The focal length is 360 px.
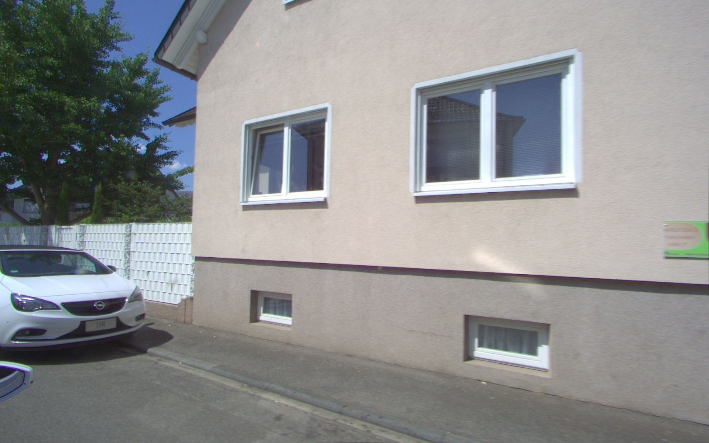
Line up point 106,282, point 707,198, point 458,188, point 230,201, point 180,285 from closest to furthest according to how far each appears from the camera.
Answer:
point 707,198
point 458,188
point 106,282
point 230,201
point 180,285

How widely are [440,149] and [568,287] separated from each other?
226 centimetres

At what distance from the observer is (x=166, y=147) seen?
1619 centimetres

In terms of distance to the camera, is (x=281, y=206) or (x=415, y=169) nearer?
(x=415, y=169)

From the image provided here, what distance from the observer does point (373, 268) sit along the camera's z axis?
496cm

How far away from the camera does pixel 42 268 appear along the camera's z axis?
647cm

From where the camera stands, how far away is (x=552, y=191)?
3847 millimetres

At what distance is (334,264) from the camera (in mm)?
5281

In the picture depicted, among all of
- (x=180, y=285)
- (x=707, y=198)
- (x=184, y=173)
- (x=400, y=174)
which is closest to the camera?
(x=707, y=198)

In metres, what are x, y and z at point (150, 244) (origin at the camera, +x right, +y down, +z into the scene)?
(-4.52, 0.35, 8.01)

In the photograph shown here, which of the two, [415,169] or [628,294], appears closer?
[628,294]

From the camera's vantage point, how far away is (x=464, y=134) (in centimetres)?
479

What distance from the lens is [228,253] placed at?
253 inches

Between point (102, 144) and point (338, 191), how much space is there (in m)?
14.6

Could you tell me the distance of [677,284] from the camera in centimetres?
333

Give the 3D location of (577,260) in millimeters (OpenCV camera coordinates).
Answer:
(2293, 315, 3732)

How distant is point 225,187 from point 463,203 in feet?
14.0

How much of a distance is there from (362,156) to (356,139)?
27cm

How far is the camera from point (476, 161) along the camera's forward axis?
15.3 feet

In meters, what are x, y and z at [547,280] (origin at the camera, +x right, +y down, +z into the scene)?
(2.06, 0.54, 3.88)

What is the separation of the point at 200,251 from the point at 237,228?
1.06 metres

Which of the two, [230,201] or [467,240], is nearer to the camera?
[467,240]

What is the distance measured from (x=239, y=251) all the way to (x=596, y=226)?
16.9 ft
